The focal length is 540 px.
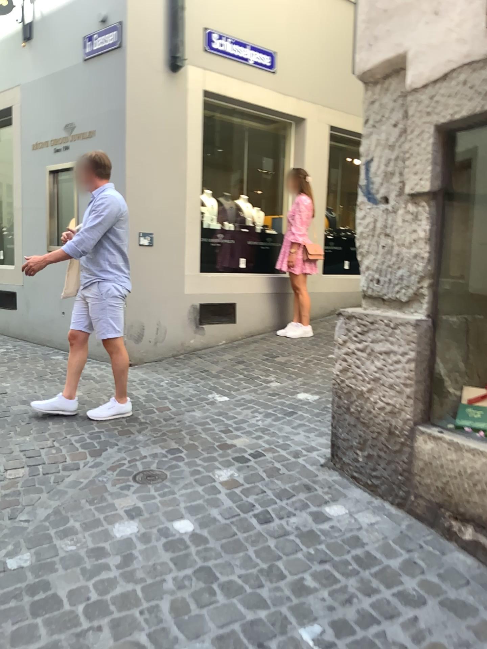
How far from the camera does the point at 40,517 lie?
2367 millimetres

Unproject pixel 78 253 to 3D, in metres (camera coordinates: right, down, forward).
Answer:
(-1.03, -0.43, 3.34)

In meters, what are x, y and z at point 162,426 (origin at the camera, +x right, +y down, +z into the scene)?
(-0.53, 0.66, 3.47)

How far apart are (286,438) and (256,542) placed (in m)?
1.06

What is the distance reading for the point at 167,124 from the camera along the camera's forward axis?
498 centimetres

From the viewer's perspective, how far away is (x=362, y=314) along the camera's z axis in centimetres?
262

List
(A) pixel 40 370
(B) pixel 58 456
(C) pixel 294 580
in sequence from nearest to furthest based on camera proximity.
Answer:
1. (C) pixel 294 580
2. (B) pixel 58 456
3. (A) pixel 40 370

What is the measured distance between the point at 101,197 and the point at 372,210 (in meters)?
1.68

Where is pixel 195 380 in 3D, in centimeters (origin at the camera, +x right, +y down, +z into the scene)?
(-41, 48, 446)

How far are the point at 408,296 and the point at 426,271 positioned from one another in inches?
5.5

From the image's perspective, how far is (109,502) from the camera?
8.18 feet

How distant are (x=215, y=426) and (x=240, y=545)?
1.31 meters

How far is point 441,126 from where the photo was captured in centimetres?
220

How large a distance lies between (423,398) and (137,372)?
9.58 ft

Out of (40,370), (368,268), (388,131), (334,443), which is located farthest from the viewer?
(40,370)

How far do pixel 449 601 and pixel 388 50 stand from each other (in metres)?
2.26

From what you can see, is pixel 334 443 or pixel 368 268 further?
pixel 334 443

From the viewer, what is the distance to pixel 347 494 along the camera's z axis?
8.34 feet

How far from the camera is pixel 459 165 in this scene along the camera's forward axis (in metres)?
2.30

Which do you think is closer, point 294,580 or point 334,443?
point 294,580

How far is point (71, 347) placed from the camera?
11.7 ft

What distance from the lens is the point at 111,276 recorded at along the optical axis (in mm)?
3391

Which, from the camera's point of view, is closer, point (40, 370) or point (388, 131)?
point (388, 131)
